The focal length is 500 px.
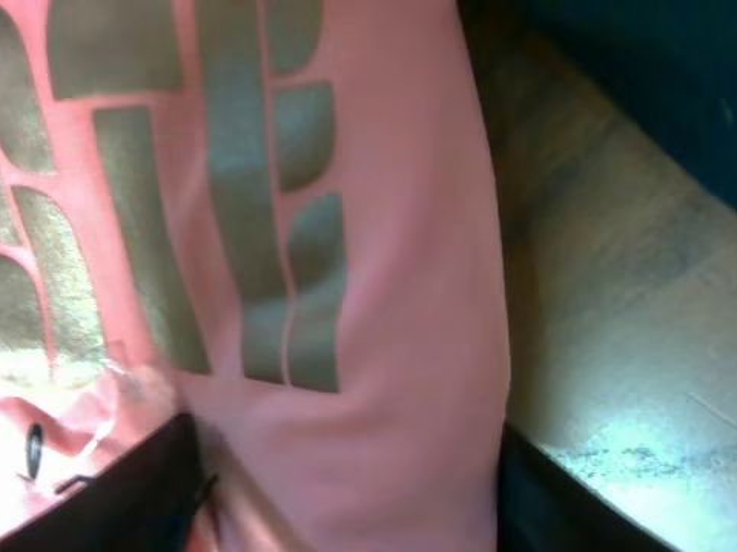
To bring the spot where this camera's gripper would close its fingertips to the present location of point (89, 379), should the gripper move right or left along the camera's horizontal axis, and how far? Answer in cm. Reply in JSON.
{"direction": "left", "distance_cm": 4.4}

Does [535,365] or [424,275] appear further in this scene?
[535,365]

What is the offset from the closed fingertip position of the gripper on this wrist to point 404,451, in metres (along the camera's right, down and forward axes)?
(0.012, -0.007, -0.017)

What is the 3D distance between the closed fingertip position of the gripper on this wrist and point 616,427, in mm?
54

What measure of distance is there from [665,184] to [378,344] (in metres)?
0.056

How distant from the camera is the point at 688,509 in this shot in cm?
9.9

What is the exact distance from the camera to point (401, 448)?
78 mm

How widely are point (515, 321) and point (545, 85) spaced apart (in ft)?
0.141

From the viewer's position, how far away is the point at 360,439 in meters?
0.077

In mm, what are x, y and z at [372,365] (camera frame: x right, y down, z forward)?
(0, 14, 77)

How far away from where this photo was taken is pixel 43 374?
8.8 cm

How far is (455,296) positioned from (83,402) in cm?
6.8

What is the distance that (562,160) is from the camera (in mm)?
89

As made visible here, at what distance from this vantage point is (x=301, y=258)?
0.077 m

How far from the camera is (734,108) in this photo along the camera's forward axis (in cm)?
8.2

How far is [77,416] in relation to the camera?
8.6cm

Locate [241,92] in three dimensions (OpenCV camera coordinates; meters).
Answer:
(-0.020, -0.028, 0.075)

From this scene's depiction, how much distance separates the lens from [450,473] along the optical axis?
7.9 centimetres

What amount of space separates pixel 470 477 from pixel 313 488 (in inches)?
0.98

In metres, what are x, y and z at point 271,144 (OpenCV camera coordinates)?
(-0.015, -0.020, 0.076)

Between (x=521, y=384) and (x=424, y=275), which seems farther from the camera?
(x=521, y=384)

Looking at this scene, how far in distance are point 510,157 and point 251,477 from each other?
0.232 feet

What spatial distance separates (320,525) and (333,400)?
20 mm
